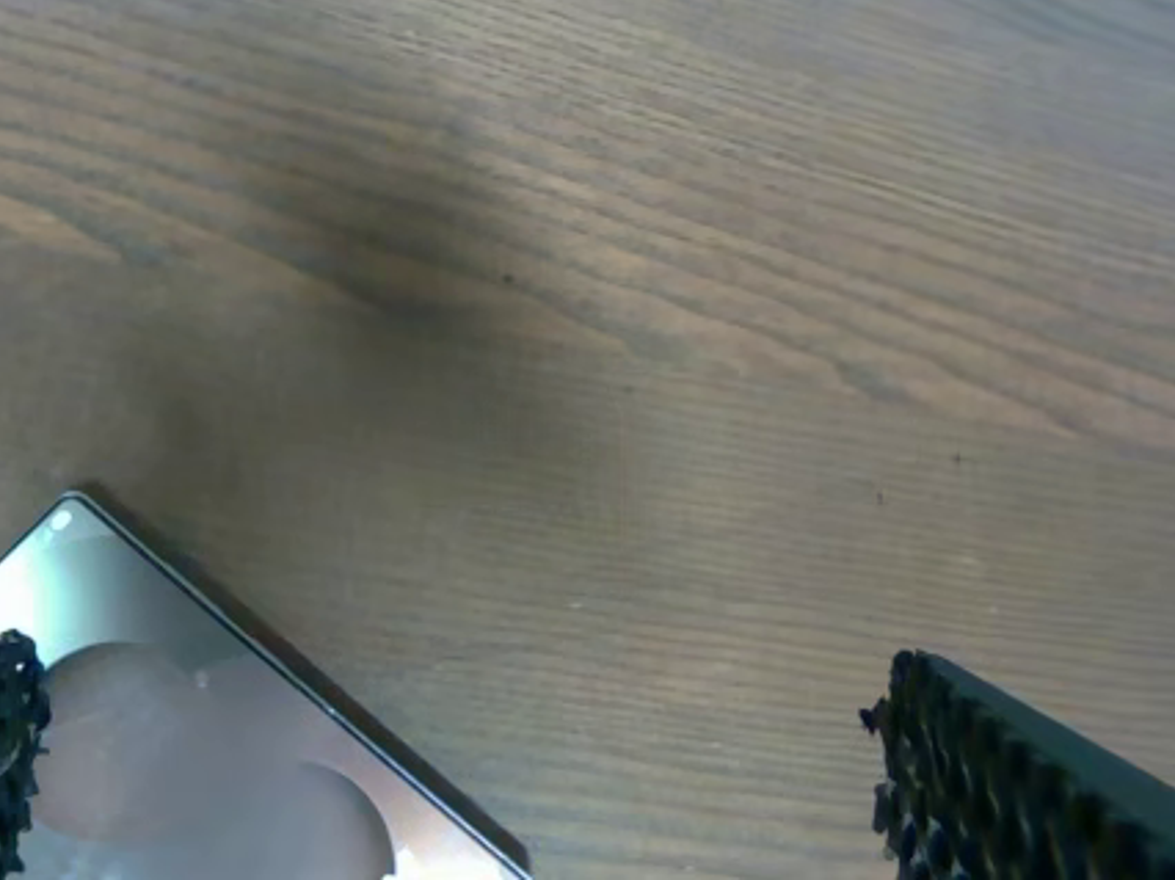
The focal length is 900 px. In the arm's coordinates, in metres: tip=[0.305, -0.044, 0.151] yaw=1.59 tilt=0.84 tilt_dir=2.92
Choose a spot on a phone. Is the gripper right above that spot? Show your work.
Phone: pixel (219, 773)
Going straight down, the gripper lands at: (324, 708)
Offset right in the picture ≈ -0.024 m
Offset up in the picture ≈ -0.017 m
Picture right, in the arm's axes = (cos(yaw), sin(yaw)) = (cos(1.59), sin(1.59)) = (-0.019, 1.000)
Picture up, in the arm's axes = (-sin(yaw), cos(yaw)) = (-1.000, -0.019)
Move = offset right · picture right + offset up · picture up = -0.024 · (-0.019, 1.000) + (-0.017) · (-1.000, -0.019) = (0.017, -0.024) m
New position = tip + move = (0.305, -0.044) + (0.017, -0.024) = (0.322, -0.068) m
Length of the move = √(0.017² + (-0.024)²) = 0.029 m
Lined up (within 0.02 m)? 0.029 ≥ 0.02, so no
